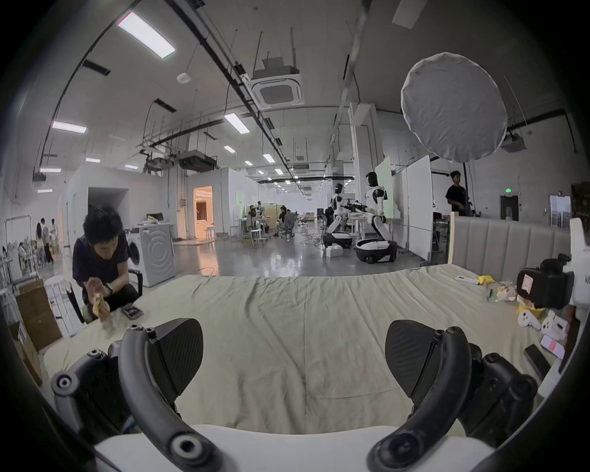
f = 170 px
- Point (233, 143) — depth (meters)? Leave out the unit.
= 6.805
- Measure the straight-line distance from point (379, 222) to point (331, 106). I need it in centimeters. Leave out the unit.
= 514.2
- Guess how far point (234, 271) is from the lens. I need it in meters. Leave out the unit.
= 2.856
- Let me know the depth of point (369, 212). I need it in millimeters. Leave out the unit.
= 2646
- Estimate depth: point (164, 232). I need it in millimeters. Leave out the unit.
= 2112
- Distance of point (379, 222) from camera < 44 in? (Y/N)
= N
